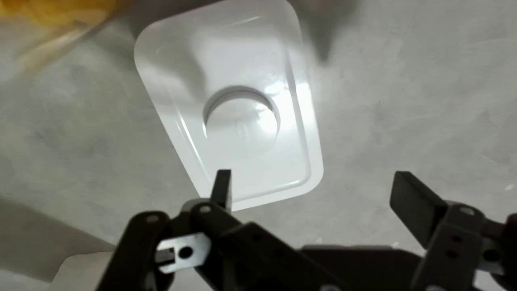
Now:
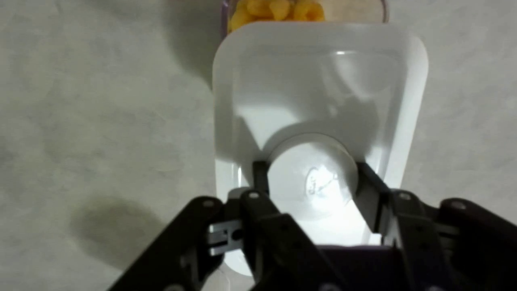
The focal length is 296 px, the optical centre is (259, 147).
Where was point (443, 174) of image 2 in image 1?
[441, 53]
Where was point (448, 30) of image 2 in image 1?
out of view
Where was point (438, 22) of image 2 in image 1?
out of view
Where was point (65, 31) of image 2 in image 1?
out of view
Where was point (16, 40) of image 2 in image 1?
out of view
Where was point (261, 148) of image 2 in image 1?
moved
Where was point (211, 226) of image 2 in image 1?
on the gripper
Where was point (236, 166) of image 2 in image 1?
moved
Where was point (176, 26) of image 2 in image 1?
out of view
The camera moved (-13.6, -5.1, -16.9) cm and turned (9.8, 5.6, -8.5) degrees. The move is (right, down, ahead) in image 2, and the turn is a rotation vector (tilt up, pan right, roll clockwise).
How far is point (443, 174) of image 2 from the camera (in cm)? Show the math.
In image 1: (441, 53)
Lens distortion: small
Corrected for the turn = (441, 53) rotated by (-9.8, -5.6, 8.5) degrees = (406, 133)
Disparity in y = 133 − 174 = -41 px
Pixels from centre = 133 − 147 = -14 px
Depth = (focal length × move down − pixels from centre × move ahead) / disparity = (296 × (-5.1) − (-14) × (-16.9)) / (-41) = (-1509.6 − 236.6) / (-41) = -1746.2 / (-41) = 42.6 cm
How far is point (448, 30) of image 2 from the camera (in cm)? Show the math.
In image 1: out of view, so can't triangulate
Estimated depth ≈ 34.1 cm
